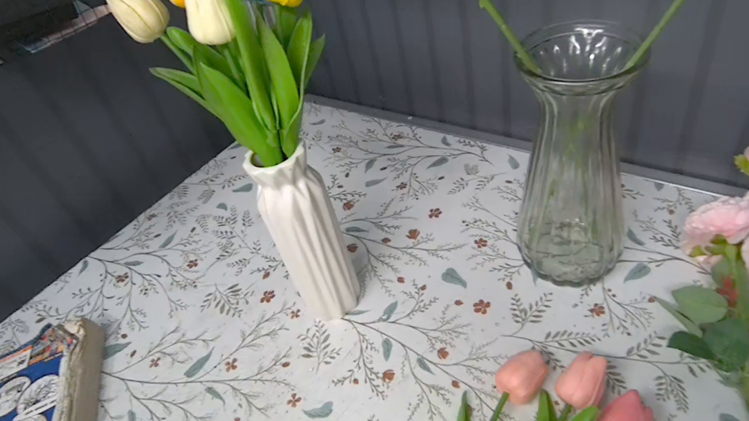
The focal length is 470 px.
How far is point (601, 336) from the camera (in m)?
0.427
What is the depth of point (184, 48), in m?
0.331
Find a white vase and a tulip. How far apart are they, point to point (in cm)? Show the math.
White vase: at (294, 208), depth ≈ 39.3 cm
Tulip: at (136, 8), depth ≈ 32.4 cm
Offset across the image ≈ 15.8 cm
Depth offset = 39.3 − 32.4 = 6.9 cm
Straight-line distance = √(offset across the image² + depth offset²) = √(15.8² + 6.9²) = 17.2 cm
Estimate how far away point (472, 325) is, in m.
0.457
